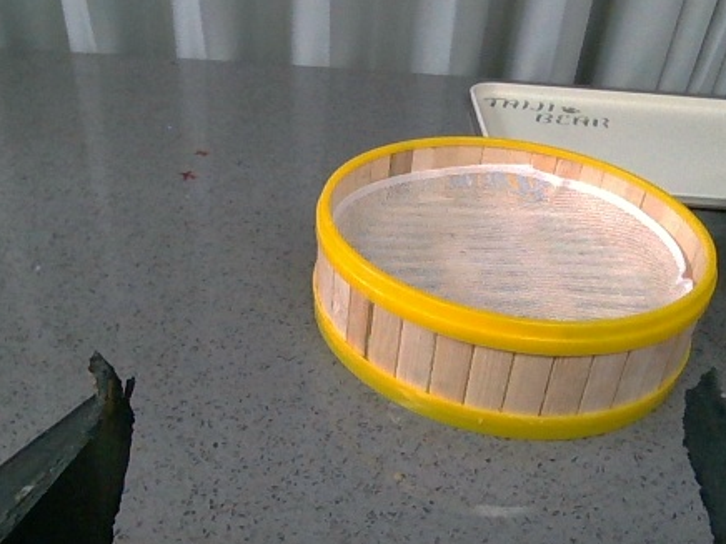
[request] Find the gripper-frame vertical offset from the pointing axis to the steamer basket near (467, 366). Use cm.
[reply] The gripper should go 11.9 centimetres down.
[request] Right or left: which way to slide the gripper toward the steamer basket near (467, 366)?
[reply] Right, I think.
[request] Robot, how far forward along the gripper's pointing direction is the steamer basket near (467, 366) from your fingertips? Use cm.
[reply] Still 16.1 centimetres.
